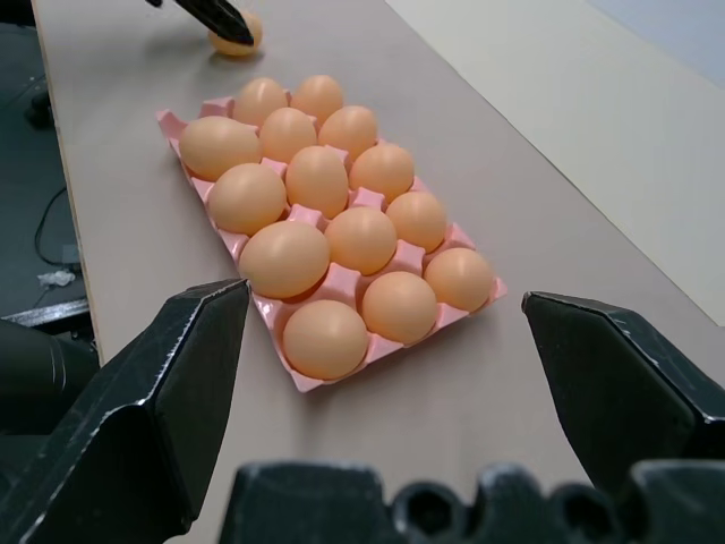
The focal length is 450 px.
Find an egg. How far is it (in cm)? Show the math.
Location: (325, 333)
Opposite edges: (282, 340), (367, 340)
Span in the image = 367 - 282 = 85 px
True span: about 4.2 cm
Depth = focal length * true span / span in the image = 450 * 4.2 / 85 = 22.2 cm
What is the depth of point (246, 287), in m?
0.10
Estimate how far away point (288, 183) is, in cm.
27.6
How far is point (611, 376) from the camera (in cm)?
7.1
